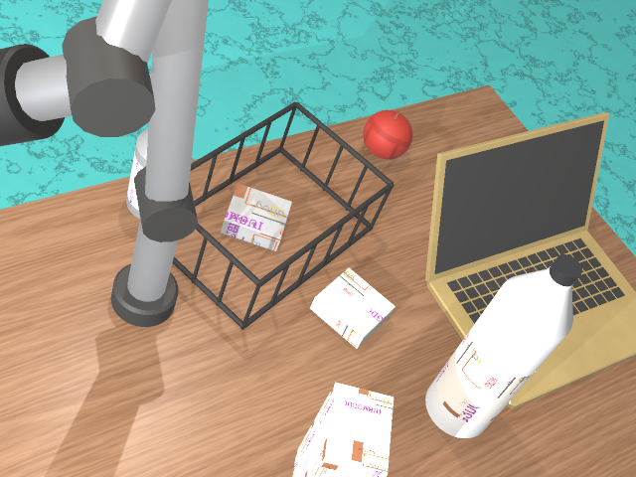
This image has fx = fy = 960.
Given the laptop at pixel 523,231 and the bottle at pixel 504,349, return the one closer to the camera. bottle
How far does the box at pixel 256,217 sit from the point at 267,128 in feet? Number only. 0.4
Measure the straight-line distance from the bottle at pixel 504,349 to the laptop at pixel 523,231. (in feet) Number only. 1.2
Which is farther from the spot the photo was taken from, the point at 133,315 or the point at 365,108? point at 365,108
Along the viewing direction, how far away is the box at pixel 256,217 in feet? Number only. 4.3
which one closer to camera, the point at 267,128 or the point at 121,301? point at 121,301
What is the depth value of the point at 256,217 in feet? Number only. 4.3
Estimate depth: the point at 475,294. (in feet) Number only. 4.4
